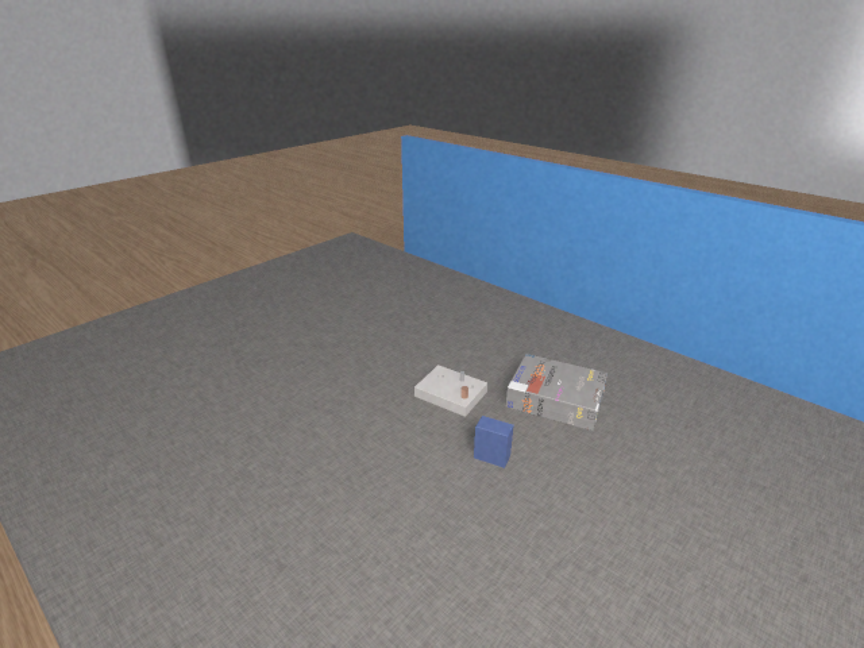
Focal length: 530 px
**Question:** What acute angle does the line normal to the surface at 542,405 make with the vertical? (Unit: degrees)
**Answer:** 90 deg

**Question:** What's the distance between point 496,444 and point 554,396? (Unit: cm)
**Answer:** 12 centimeters

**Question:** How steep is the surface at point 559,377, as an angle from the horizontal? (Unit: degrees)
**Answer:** 0 deg

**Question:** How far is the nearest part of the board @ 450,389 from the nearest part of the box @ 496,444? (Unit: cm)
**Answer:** 6 centimeters

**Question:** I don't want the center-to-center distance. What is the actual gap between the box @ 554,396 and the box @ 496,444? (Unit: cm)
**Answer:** 9 centimeters

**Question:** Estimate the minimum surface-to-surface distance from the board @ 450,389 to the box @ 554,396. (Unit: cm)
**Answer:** 3 centimeters

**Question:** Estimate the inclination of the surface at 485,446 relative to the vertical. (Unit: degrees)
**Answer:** 0 deg

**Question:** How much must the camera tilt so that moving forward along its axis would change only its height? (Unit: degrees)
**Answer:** 60 deg

